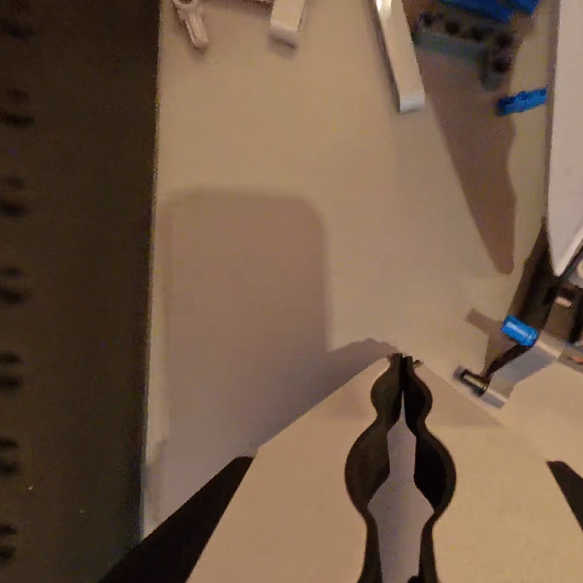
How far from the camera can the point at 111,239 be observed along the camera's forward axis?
15.8 centimetres

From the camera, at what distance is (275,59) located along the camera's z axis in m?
0.18

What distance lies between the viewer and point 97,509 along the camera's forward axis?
143 mm

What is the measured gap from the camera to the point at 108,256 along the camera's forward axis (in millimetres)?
157

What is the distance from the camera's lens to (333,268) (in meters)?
0.17

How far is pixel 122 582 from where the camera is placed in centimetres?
7.0

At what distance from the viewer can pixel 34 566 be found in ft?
0.44

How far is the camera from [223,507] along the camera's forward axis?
0.268 ft

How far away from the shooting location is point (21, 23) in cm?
16.3

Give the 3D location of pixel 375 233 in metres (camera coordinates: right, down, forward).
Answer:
(0.029, -0.016, 0.168)

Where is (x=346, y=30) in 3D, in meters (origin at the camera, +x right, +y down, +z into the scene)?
(0.021, -0.076, 0.181)
